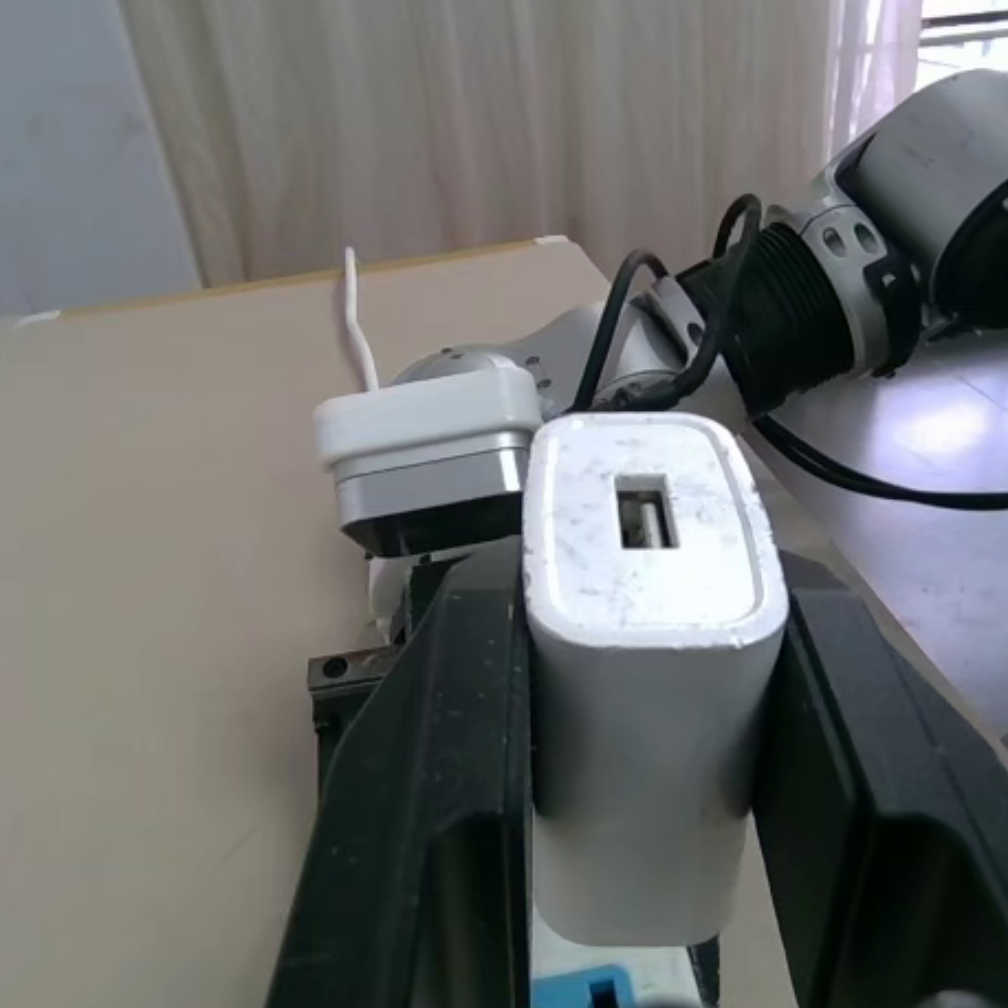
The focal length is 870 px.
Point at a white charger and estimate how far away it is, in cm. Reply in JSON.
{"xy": [645, 665], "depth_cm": 7.2}
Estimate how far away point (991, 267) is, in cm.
26.4
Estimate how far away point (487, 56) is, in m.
1.146
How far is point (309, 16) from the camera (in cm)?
105.9
